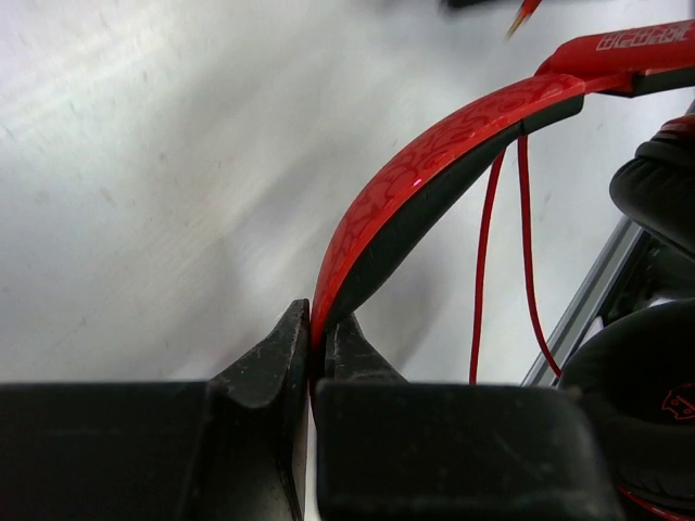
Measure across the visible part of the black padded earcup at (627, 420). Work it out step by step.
Physical size ≈ 6.5 cm
Opposite edges: (627, 316), (627, 488)
Size in pixels = 488 - 316 = 172 px
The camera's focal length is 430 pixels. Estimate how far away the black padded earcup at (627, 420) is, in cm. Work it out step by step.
Depth = focal length · physical size / size in pixels = 430 · 6.5 / 172 = 16.2 cm
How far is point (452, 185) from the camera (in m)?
0.101
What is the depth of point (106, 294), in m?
0.153
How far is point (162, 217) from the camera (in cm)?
16.2
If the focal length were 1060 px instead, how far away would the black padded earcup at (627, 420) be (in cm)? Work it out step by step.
Depth = focal length · physical size / size in pixels = 1060 · 6.5 / 172 = 40.1 cm
